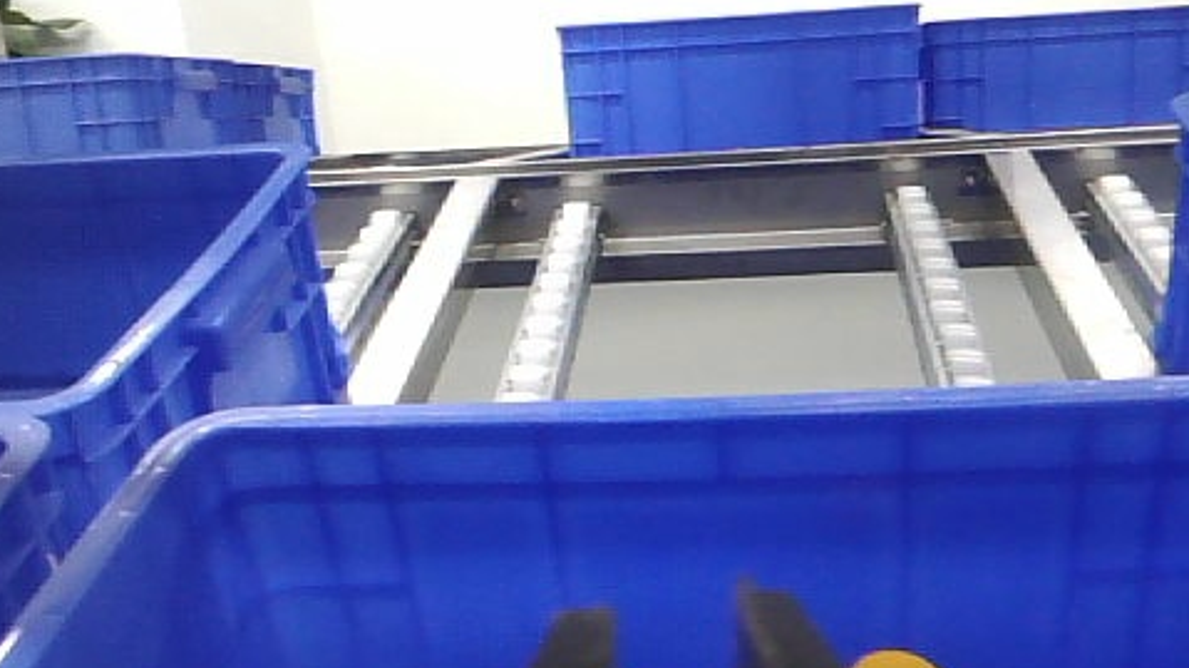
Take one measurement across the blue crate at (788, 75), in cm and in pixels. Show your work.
Actual size: about 40.3 cm
Opposite edges: (566, 94), (918, 71)
Size in the image = sqrt((918 - 566)^2 + (94 - 71)^2) = 353 px
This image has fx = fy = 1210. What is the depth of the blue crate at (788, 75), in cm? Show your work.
Distance = focal length * actual size / size in the image = 1210 * 40.3 / 353 = 138.1 cm
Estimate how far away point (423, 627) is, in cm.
50.9
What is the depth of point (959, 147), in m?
1.071
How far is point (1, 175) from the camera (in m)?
0.768
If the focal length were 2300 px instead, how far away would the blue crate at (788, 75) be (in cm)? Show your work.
Distance = focal length * actual size / size in the image = 2300 * 40.3 / 353 = 262.6 cm
